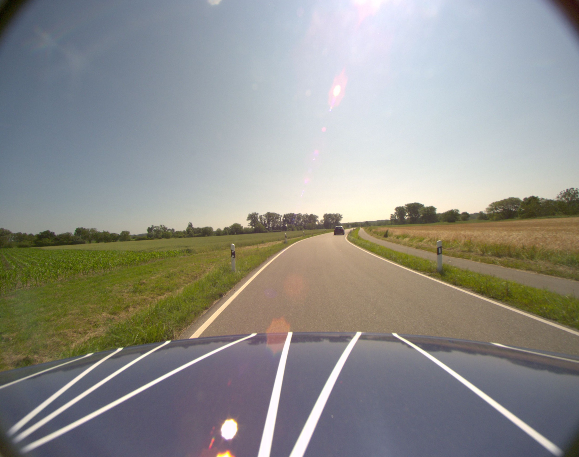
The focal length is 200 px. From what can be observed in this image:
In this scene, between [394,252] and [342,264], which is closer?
[342,264]

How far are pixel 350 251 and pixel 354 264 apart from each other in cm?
495

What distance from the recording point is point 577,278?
6.13 metres

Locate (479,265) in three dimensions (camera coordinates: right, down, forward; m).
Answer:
(8.43, 1.55, 9.06)

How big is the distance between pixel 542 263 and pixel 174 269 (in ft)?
57.7

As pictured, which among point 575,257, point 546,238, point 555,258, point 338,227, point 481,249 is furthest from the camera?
point 338,227

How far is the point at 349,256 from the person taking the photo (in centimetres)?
1155

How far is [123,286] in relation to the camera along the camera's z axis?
29.9 feet

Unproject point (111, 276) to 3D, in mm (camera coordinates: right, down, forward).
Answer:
(-10120, 2558, 11480)

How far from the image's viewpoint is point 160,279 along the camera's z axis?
9.93 m

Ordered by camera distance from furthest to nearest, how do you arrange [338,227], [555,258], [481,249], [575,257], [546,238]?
[338,227] → [546,238] → [481,249] → [555,258] → [575,257]

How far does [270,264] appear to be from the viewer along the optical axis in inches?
375

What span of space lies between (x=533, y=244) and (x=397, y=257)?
679 centimetres

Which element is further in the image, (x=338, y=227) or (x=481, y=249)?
(x=338, y=227)

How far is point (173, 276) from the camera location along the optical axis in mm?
10556

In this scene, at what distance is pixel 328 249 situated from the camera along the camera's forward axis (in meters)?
15.1

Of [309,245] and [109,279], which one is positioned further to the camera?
[309,245]

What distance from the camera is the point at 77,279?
10.8m

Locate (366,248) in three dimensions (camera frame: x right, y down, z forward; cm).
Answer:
(567, 130, 1513)

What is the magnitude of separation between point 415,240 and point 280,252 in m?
12.8

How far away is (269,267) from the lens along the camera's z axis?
8695mm

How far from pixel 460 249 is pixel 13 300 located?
21238 mm

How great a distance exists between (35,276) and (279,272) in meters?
15.0
